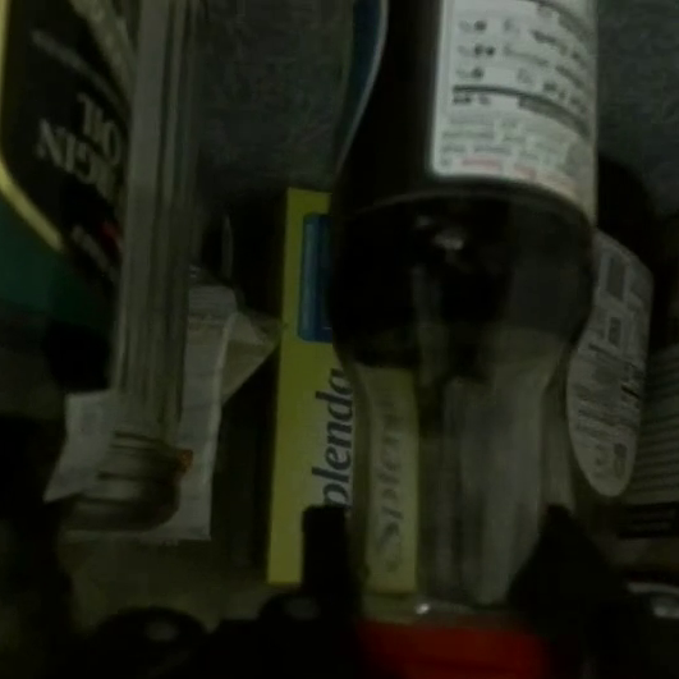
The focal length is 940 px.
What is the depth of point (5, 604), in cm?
13.1
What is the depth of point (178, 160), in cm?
22.2
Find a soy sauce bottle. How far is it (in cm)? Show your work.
Pixel: (463, 206)
Endpoints: (331, 308), (587, 311)
Span in pixels = √((587 - 331)² + (311 - 308)²) = 256 px
True span ≈ 4.0 cm
Depth = focal length × true span / span in pixels = 940 × 4.0 / 256 = 14.7 cm
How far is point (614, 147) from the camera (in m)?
0.304
